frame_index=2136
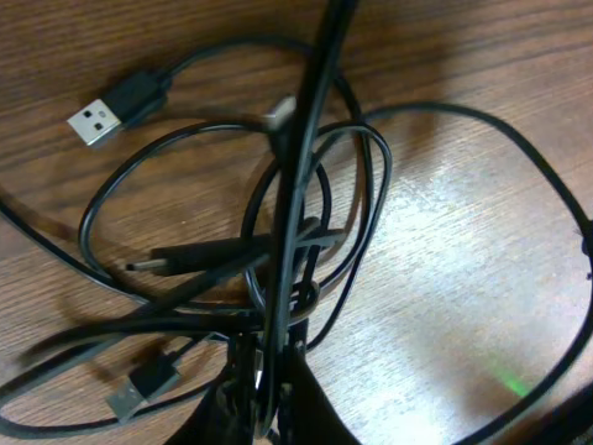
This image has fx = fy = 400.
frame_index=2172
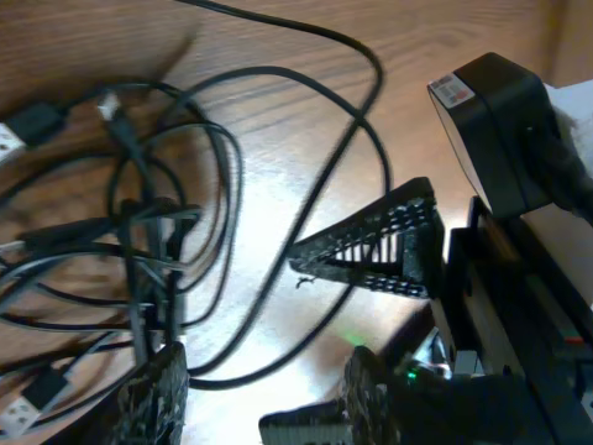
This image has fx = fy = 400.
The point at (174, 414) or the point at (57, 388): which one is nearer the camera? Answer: The point at (174, 414).
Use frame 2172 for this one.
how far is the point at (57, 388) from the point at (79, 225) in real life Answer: 7.8 centimeters.
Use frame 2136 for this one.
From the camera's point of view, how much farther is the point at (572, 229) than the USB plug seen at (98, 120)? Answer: 15.4 centimeters.
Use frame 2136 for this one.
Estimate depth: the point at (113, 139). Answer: 13.4 centimeters.
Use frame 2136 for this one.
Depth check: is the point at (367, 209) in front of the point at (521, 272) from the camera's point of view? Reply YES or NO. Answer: YES.
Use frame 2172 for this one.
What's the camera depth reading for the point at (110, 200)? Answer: 17.9 centimeters.
